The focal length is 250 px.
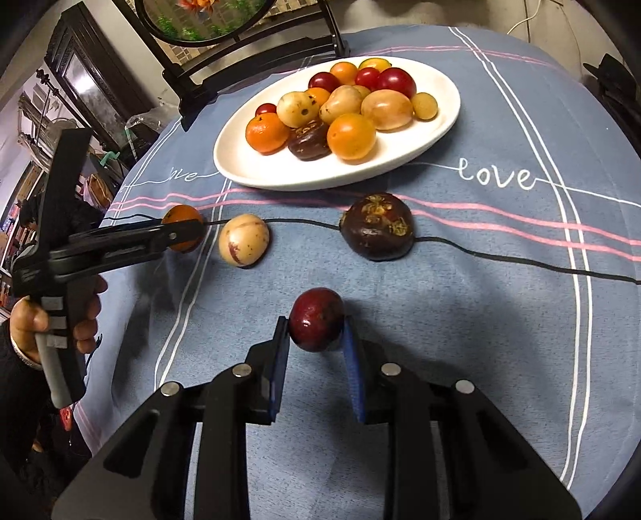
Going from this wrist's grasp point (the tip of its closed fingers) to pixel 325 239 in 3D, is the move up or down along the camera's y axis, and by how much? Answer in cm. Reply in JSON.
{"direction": "up", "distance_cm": 5.1}

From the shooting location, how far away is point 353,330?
0.105 metres

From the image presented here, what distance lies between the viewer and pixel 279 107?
19.2 cm

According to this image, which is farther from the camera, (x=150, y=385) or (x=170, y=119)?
(x=170, y=119)

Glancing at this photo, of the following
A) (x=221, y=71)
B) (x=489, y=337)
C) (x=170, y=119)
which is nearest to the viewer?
(x=489, y=337)

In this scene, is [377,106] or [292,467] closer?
[292,467]

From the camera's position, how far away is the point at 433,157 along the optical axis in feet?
0.549

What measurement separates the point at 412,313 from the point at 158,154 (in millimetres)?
518

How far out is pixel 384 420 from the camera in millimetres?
65

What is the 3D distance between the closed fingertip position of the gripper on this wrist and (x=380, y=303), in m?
0.038

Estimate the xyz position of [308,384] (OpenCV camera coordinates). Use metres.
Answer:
(-0.006, 0.072, 0.131)

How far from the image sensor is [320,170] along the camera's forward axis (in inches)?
7.62

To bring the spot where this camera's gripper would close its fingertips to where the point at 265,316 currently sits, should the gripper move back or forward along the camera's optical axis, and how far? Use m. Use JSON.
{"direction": "forward", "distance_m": 0.033}

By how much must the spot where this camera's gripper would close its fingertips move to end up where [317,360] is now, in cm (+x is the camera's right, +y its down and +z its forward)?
(-0.1, 2.2, 0.7)

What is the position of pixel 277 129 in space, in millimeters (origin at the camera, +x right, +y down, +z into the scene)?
(-39, -125, 208)

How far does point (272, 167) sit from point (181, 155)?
0.233 metres

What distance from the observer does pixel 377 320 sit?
0.134 meters

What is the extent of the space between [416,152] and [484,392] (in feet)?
0.489

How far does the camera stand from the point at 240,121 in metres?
0.260

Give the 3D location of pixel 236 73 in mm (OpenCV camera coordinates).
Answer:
(-162, -374, 363)

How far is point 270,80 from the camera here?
0.353 meters

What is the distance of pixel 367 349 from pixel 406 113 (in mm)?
186

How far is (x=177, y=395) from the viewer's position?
61 mm

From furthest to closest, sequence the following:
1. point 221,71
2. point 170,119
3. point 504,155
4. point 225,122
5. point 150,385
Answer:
point 170,119, point 221,71, point 225,122, point 150,385, point 504,155

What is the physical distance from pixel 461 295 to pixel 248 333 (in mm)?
138

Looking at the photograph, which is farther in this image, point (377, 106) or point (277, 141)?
point (277, 141)

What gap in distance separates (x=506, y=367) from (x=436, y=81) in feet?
0.840
